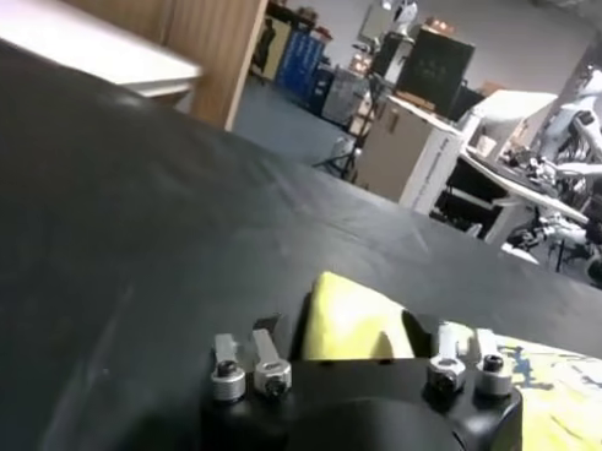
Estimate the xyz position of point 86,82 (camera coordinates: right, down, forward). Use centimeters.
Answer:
(-26.9, -18.0, 52.8)

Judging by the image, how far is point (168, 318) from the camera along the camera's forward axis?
0.227 meters

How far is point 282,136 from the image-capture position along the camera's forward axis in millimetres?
4133

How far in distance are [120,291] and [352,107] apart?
5760 millimetres

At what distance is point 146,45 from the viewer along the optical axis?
3.401 feet

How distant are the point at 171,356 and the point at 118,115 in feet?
1.152

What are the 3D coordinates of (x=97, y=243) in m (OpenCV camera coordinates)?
(-0.126, 0.011, 0.260)

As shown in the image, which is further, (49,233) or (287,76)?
(287,76)

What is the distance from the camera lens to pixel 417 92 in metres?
2.105

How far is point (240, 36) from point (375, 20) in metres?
5.586

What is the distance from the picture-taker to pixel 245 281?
0.922ft

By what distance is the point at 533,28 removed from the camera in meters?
5.673

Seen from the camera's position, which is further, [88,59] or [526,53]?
[526,53]

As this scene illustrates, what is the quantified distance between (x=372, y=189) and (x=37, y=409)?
55.55 inches

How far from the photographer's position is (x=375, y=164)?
1.551 metres

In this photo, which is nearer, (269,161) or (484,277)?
(484,277)

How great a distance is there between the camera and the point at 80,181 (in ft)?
1.040

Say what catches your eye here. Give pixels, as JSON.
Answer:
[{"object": "shirt", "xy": [578, 387]}]
